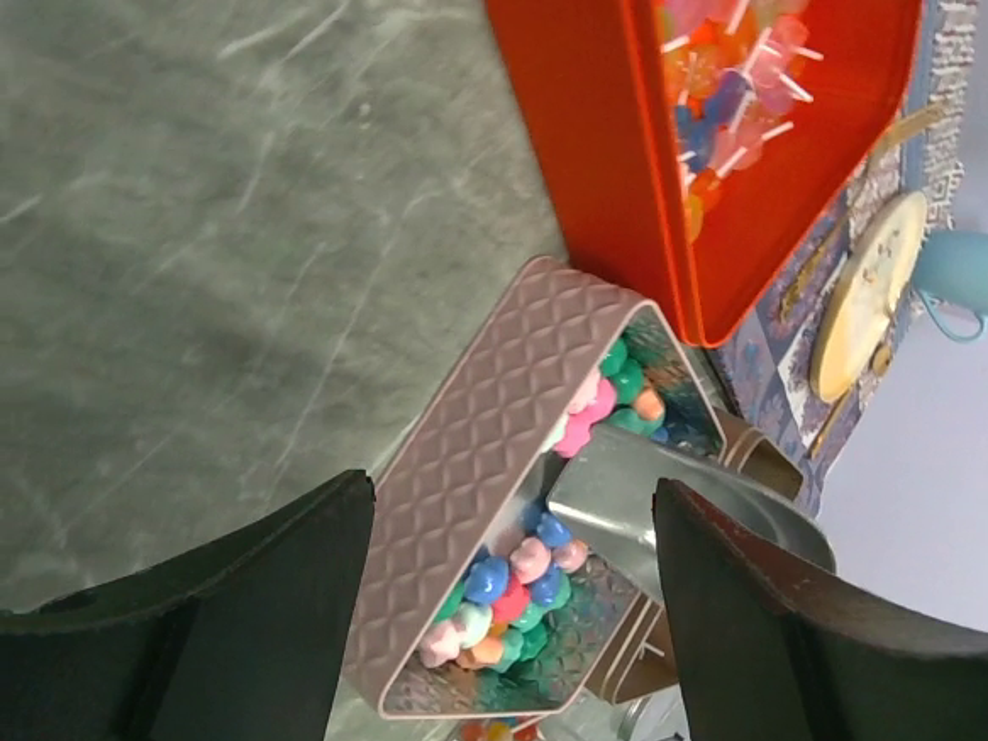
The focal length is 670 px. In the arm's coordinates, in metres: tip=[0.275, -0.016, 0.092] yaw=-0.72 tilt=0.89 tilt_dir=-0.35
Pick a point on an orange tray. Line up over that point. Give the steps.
Orange tray: at (582, 58)
Going straight down, the gripper lands at: (303, 362)
Gap right in the picture ≈ 0.080 m
Gap up in the picture ≈ 0.077 m
Picture right, in the arm's axes = (cos(yaw), sin(yaw)) = (cos(-0.72), sin(-0.72)) = (0.752, -0.659)
Picture up, in the arm's axes = (-sin(yaw), cos(yaw)) = (0.659, 0.752)
Move = gap right × picture right + gap up × picture up = 0.080 × (0.752, -0.659) + 0.077 × (0.659, 0.752) = (0.111, 0.005) m
Target = tip + move = (0.275, -0.016) + (0.111, 0.005) = (0.386, -0.011) m
Length of the move = √(0.111² + 0.005²) = 0.111 m
Lined up before moving (within 0.02 m)? 0.111 ≥ 0.02, so no
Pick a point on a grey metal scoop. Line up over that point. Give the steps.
Grey metal scoop: at (600, 495)
Going straight down, the gripper lands at: (303, 362)
Gap right in the picture ≈ 0.119 m
Gap up in the picture ≈ -0.115 m
Picture right, in the arm's axes = (cos(yaw), sin(yaw)) = (cos(-0.72), sin(-0.72)) = (0.752, -0.659)
Picture up, in the arm's axes = (-sin(yaw), cos(yaw)) = (0.659, 0.752)
Move = gap right × picture right + gap up × picture up = 0.119 × (0.752, -0.659) + (-0.115) × (0.659, 0.752) = (0.014, -0.165) m
Target = tip + move = (0.275, -0.016) + (0.014, -0.165) = (0.289, -0.181) m
Length of the move = √(0.014² + (-0.165)²) = 0.166 m
Lined up before moving (within 0.02 m)? 0.166 ≥ 0.02, so no
